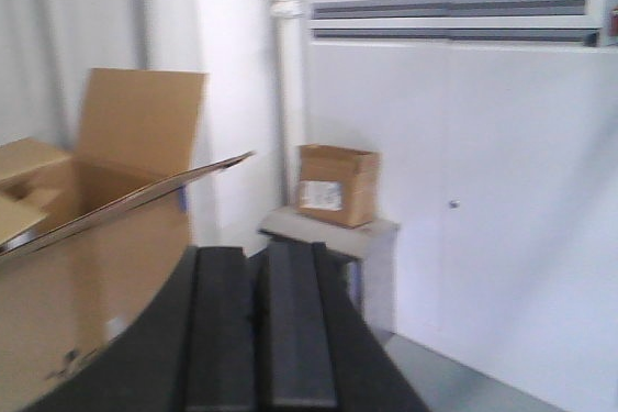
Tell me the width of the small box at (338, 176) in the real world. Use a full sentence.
The width of the small box at (338, 176) is 21 cm.

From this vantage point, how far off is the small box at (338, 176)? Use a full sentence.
The range from the camera to the small box at (338, 176) is 145 cm.

